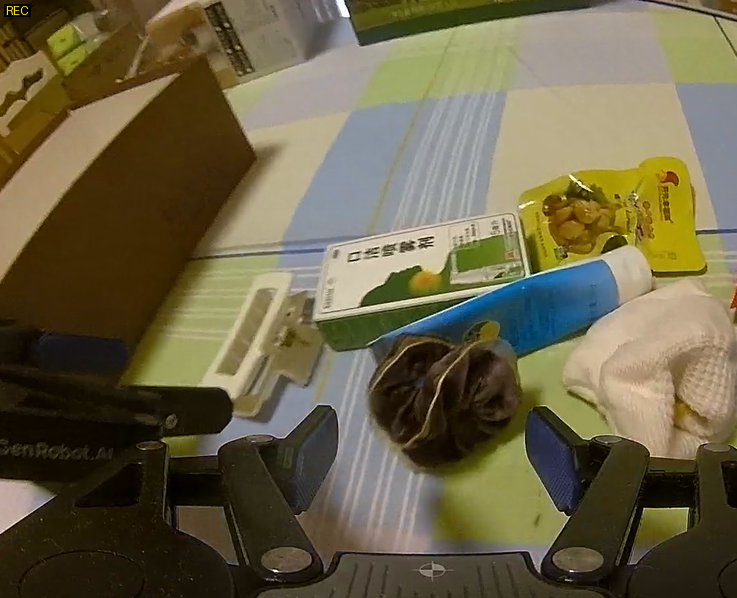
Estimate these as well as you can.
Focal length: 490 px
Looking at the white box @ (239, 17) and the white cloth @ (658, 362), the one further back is the white box.
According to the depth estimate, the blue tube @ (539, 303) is 22 centimetres from the camera.
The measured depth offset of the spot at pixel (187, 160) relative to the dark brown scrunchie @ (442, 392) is 18 centimetres.
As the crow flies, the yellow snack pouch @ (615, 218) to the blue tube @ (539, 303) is 8 centimetres.
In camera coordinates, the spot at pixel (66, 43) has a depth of 115 centimetres.
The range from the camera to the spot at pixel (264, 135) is 47 centimetres.
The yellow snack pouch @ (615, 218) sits 25 centimetres from the camera.
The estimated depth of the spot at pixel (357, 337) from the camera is 27 centimetres.
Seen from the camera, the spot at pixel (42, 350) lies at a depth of 19 centimetres.
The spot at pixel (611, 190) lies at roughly 26 centimetres from the camera.
